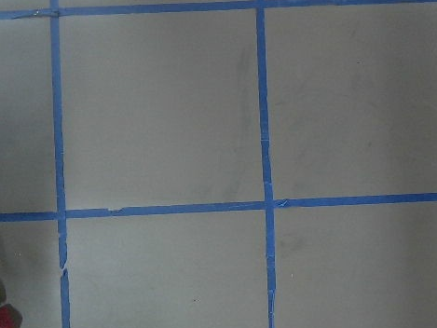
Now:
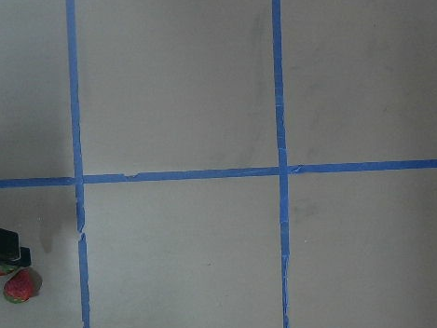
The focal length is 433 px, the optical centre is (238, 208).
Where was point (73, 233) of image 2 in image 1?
[54, 269]
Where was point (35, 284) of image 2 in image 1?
[15, 323]
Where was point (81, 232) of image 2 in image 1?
[63, 268]
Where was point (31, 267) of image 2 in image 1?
[10, 305]
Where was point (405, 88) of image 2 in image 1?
[389, 124]
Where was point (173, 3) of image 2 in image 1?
[159, 38]
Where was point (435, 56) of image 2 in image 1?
[418, 92]
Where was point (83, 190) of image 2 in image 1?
[65, 225]
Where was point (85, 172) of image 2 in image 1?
[68, 207]
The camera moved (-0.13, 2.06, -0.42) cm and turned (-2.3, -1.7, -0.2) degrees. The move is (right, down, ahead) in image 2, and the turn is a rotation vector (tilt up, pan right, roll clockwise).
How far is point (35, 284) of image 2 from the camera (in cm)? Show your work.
Match in image 1: (15, 323)
Lens distortion: small
Corrected for the turn = (15, 323) rotated by (2.3, 1.7, 0.2) degrees = (33, 302)
Disparity in y = 302 - 284 = 18 px
Pixels from centre = 302 - 208 = 94 px
Depth = (focal length · move down - pixels from centre · move ahead) / disparity = (433 · 2.06 - 94 · (-0.42)) / 18 = (891.98 - (-39.48)) / 18 = 931.46 / 18 = 51.7 cm
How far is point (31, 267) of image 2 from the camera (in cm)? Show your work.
Match in image 1: (10, 305)
Lens distortion: small
Corrected for the turn = (10, 305) rotated by (2.3, 1.7, 0.2) degrees = (28, 285)
Disparity in y = 285 - 267 = 18 px
Pixels from centre = 285 - 208 = 77 px
Depth = (focal length · move down - pixels from centre · move ahead) / disparity = (433 · 2.06 - 77 · (-0.42)) / 18 = (891.98 - (-32.34)) / 18 = 924.32 / 18 = 51.4 cm
